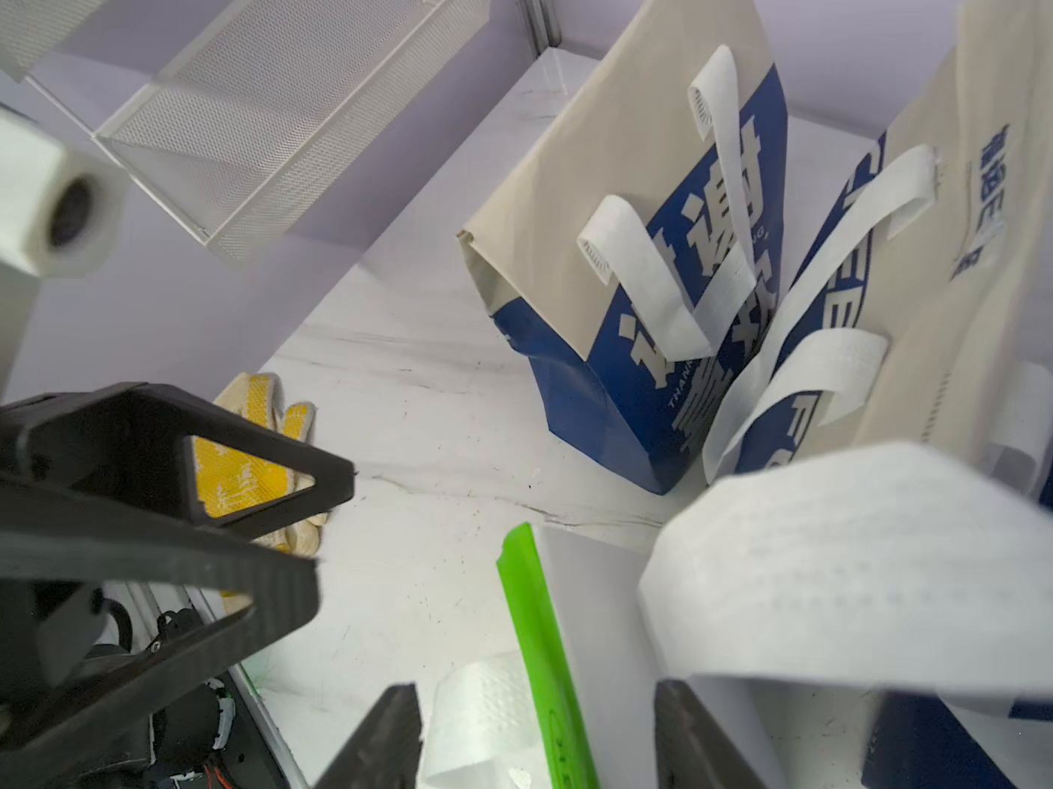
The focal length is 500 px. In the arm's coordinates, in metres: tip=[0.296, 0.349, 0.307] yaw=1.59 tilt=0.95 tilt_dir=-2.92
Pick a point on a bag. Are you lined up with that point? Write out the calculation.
Bag: pixel (675, 116)
Going straight down, the gripper lands at: (645, 696)
Offset right in the image ~ 0.052 m
Offset up in the image ~ 0.233 m
Image right, in the arm's axes = (cos(yaw), sin(yaw)) = (cos(1.59), sin(1.59)) = (-0.019, 1.000)
Image up, in the arm's axes = (-sin(yaw), cos(yaw)) = (-1.000, -0.019)
Move = offset right * image right + offset up * image up = 0.052 * (-0.019, 1.000) + 0.233 * (-1.000, -0.019) = (-0.234, 0.048) m
Goal = tip + move = (0.296, 0.349) + (-0.234, 0.048) = (0.062, 0.397) m
Length of the move = sqrt((-0.234)**2 + 0.048**2) = 0.239 m
Lined up (within 0.02 m)? 0.239 >= 0.02, so no
